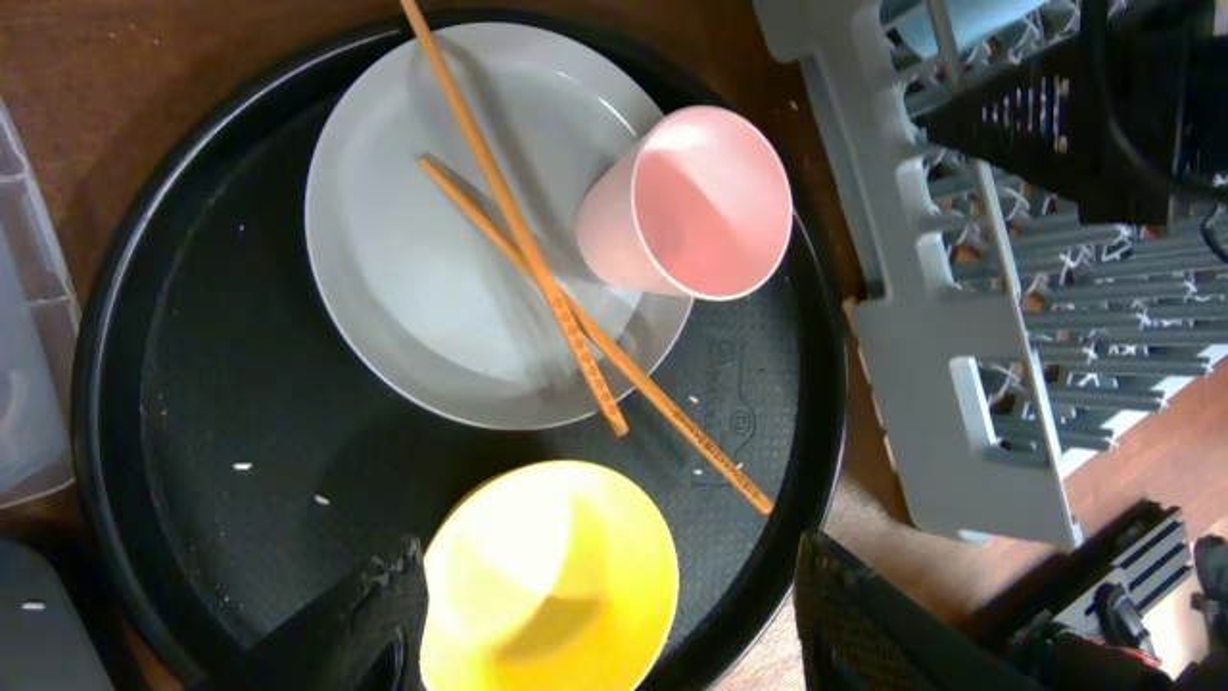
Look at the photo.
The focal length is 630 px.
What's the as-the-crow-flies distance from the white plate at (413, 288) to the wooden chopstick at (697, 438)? Approx. 0.153 m
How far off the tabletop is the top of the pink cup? Approx. 0.092 m
